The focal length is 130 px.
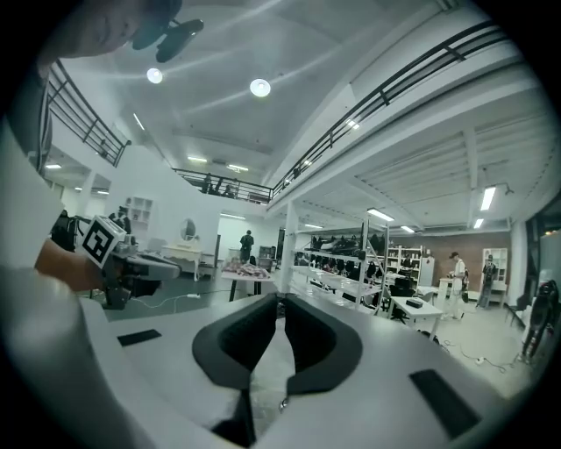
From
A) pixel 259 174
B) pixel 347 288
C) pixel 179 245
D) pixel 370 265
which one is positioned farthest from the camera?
pixel 259 174

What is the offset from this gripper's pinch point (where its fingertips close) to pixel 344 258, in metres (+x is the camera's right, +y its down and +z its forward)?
(0.887, 0.347, 1.568)

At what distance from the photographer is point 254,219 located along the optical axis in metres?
6.612

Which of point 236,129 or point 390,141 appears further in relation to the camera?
point 236,129

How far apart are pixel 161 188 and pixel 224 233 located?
132.59 inches

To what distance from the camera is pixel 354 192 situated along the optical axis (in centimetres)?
288.4

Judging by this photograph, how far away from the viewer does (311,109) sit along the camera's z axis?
10.352 feet

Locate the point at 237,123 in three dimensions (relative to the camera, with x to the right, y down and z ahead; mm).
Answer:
(-1681, -4207, 4303)

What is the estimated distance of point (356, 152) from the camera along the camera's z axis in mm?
1527

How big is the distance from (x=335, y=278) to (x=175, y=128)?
818.4 cm

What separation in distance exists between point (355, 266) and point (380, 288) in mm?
638

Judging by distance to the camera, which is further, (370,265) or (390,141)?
(370,265)

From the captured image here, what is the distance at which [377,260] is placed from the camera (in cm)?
148.3

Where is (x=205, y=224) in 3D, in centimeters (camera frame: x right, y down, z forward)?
(-218.1, -11.5, 356.1)

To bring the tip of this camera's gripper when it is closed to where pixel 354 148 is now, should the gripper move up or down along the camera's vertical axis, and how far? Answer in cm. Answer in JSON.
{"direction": "up", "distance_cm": 118.7}

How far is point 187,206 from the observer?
131.65 inches

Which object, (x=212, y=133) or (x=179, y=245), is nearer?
(x=179, y=245)

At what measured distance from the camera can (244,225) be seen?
6.364 meters

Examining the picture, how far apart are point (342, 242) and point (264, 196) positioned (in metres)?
4.722

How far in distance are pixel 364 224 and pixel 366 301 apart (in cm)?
162.5

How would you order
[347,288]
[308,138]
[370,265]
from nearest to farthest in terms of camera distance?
[347,288] → [370,265] → [308,138]

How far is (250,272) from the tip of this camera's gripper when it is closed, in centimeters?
181.5

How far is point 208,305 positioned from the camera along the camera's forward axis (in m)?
2.022

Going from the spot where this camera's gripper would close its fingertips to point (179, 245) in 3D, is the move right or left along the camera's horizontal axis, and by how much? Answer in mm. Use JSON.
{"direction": "left", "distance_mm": 2777}

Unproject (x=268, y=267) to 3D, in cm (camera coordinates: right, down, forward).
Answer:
(-59.9, 201.8, 665.3)

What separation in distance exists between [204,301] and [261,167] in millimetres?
7422

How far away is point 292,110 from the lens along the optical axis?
3.426 metres
